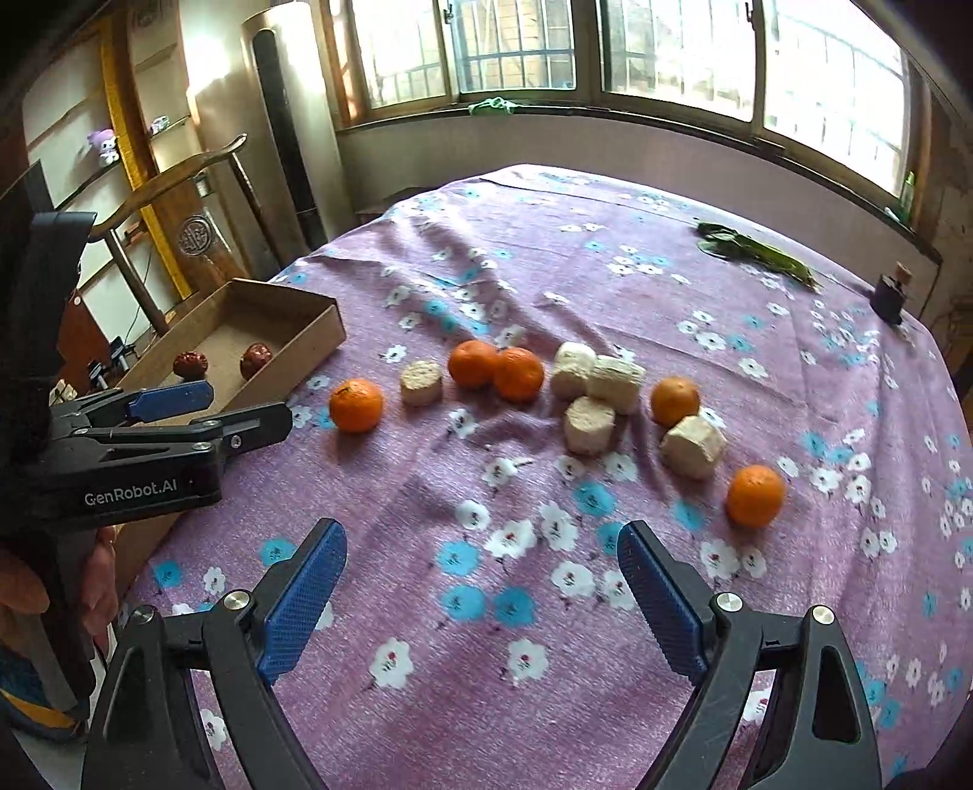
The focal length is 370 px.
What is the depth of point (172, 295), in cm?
143.5
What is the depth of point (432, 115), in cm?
121.9
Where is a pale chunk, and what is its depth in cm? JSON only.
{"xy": [588, 424], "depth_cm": 20.2}
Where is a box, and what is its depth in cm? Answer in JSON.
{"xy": [292, 310], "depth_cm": 32.4}
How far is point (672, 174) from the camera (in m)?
0.917
